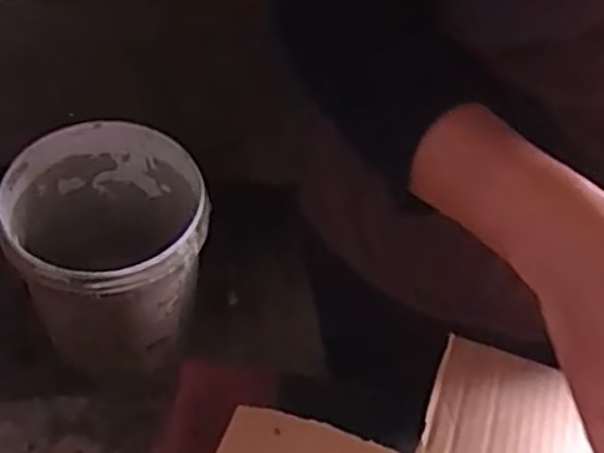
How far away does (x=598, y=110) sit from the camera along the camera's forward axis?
0.45 metres

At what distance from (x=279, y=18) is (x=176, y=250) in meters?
0.36

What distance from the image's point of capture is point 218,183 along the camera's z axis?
4.388 ft

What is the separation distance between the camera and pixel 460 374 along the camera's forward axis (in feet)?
1.81

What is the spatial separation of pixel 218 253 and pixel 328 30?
50.0 cm

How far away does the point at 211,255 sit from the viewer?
4.768ft

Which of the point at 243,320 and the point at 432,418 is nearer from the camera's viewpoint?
the point at 432,418

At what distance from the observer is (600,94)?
17.74 inches

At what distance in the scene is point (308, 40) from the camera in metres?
1.14

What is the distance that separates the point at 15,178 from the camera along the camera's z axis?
1.21 m

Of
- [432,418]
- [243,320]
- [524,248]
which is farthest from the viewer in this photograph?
[243,320]

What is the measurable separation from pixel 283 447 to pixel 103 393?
3.130 ft

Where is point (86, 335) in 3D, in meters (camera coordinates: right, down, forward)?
(-0.378, 0.191, 1.379)

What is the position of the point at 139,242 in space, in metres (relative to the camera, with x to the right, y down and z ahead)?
(-0.292, 0.027, 1.404)

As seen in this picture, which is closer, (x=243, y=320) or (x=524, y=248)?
(x=524, y=248)

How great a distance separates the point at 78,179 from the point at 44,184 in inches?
2.15

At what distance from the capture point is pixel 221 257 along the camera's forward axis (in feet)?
4.75

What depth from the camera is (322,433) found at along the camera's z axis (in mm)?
502

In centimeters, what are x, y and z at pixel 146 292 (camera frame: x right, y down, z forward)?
(-22.5, 9.5, 113.8)

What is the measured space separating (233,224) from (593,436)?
1102 mm

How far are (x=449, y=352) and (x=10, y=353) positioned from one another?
103.8 cm

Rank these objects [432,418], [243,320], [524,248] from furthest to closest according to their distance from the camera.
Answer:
[243,320] → [432,418] → [524,248]
